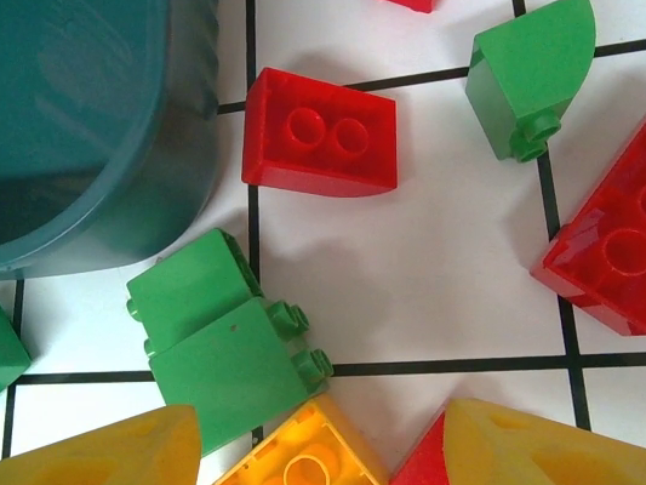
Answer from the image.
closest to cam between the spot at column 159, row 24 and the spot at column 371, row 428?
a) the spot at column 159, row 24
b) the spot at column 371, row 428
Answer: a)
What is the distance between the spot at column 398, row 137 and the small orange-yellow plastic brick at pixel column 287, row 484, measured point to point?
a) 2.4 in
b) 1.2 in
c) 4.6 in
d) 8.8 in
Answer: c)
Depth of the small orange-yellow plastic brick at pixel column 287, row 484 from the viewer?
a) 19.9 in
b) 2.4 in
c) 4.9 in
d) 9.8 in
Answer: c)
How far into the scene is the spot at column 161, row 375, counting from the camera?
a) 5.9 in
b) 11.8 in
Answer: a)
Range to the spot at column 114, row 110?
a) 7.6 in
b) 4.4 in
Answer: a)
